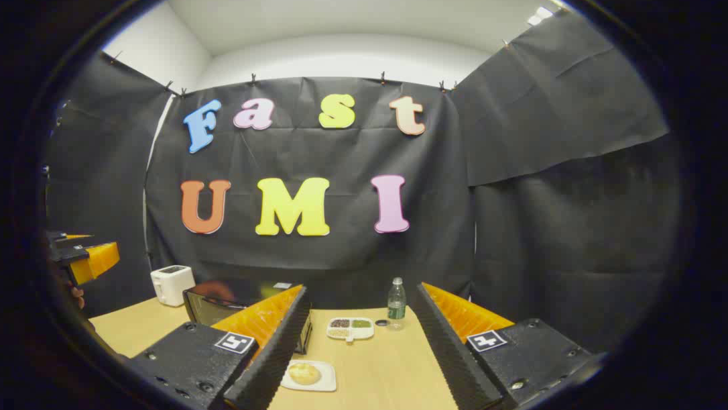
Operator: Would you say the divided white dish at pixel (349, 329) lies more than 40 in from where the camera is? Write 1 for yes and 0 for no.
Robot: 0
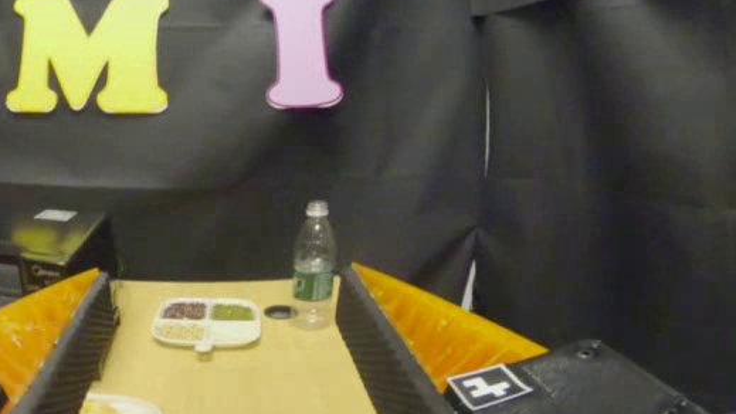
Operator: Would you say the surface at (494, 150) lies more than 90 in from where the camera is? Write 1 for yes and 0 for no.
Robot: 0
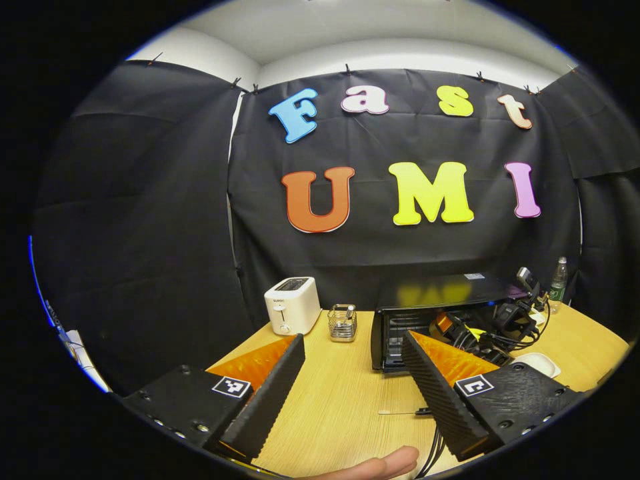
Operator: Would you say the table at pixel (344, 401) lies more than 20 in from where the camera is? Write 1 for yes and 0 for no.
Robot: 0
